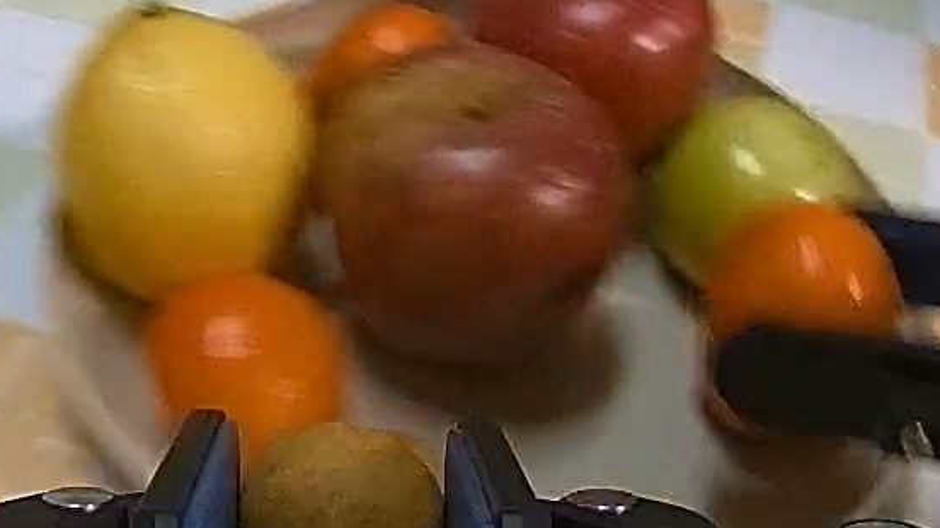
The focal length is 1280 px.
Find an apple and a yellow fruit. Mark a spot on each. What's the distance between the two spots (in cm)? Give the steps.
Apple: pixel (477, 186), depth ≈ 23.3 cm
Yellow fruit: pixel (184, 140), depth ≈ 24.3 cm
Difference in the image plane ≈ 5.6 cm
Depth difference = 24.3 - 23.3 = 1.0 cm
Straight-line distance = √(difference in the image plane² + depth difference²) = √(5.6² + 1.0²) = 5.7 cm
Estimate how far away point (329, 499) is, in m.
0.14
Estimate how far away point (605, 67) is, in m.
0.27
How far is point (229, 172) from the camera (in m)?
0.24
